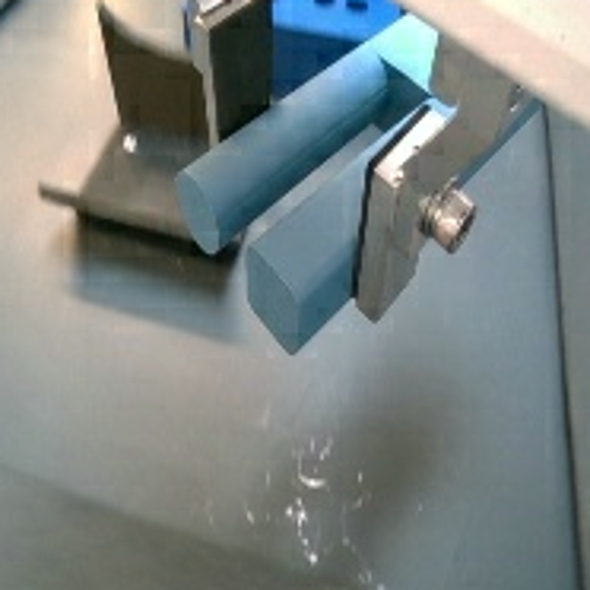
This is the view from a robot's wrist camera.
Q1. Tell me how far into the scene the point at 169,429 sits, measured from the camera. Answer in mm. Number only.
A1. 267

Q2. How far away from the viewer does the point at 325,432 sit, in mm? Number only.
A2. 270

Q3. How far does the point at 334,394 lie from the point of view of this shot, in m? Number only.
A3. 0.282

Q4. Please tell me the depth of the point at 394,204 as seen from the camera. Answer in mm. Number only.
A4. 107

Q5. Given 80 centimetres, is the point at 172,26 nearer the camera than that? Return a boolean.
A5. True

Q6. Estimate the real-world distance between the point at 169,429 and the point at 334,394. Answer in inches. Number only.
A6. 3.7

